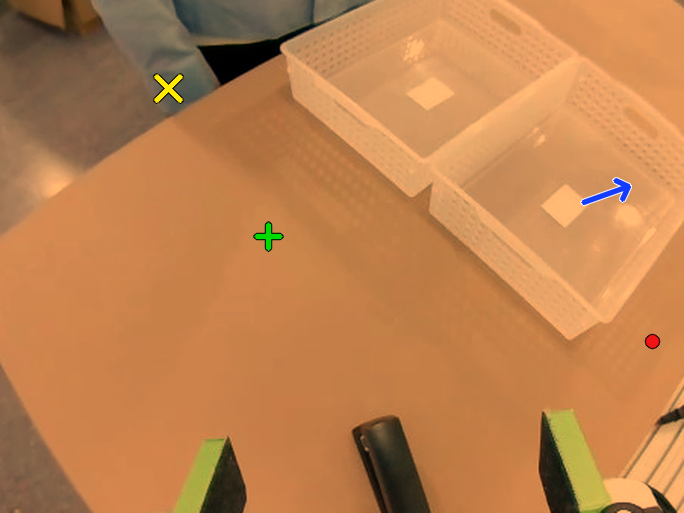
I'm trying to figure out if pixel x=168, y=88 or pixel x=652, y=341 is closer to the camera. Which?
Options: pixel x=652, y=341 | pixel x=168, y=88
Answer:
pixel x=652, y=341
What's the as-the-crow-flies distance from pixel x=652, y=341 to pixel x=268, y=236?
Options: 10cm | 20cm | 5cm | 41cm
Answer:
41cm
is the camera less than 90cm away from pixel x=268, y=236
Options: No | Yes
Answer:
Yes
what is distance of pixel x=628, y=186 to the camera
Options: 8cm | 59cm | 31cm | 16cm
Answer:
59cm
